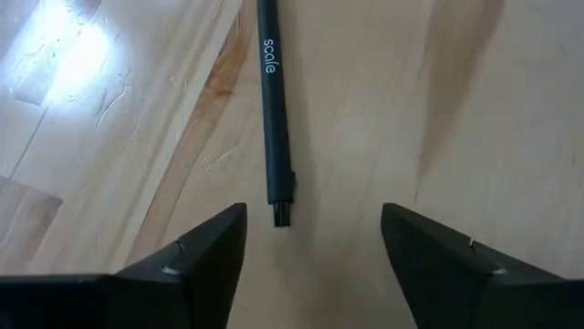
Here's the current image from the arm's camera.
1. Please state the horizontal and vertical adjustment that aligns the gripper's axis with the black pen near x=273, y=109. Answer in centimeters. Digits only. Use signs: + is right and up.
[-2.0, 3.4]
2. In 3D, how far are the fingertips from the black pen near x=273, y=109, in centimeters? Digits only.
5.4
